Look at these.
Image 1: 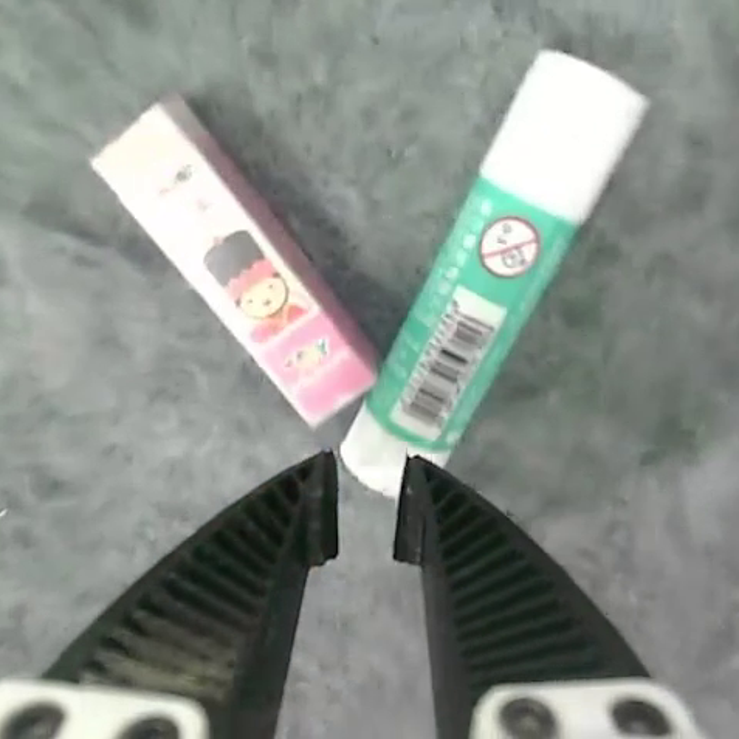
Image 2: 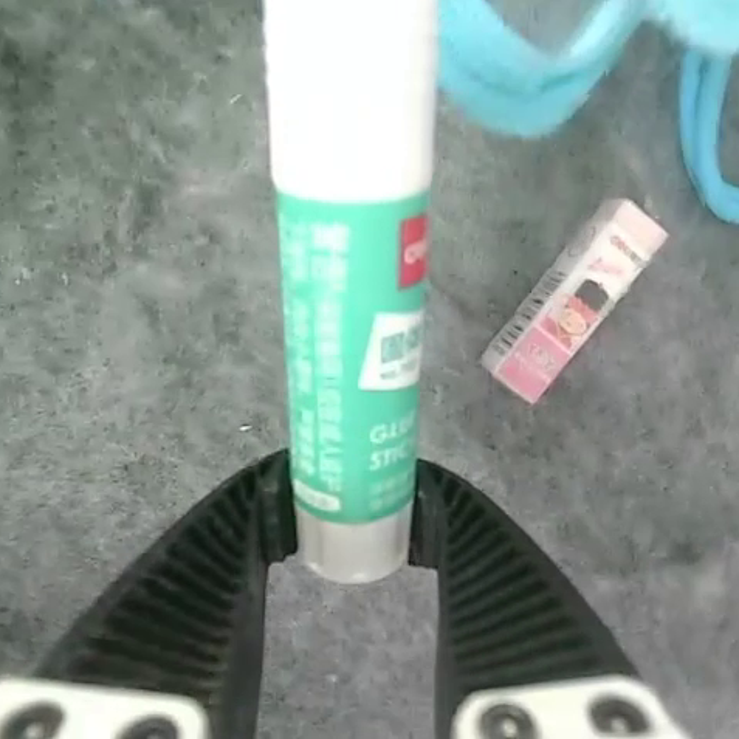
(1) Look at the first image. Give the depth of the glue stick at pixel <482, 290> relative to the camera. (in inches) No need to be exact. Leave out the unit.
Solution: 5
